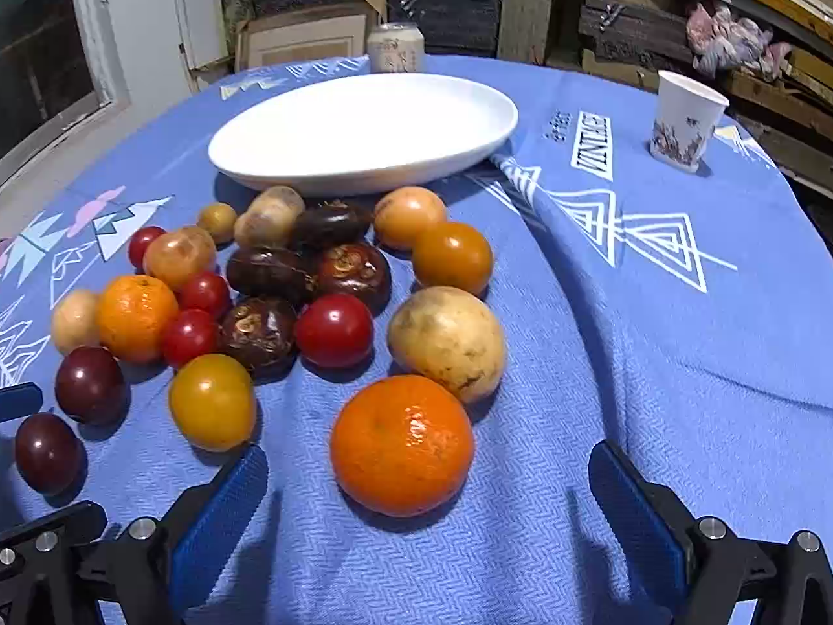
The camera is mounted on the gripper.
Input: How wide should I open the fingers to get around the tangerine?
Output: 1.8 in
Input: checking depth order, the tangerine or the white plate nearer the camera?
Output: the tangerine
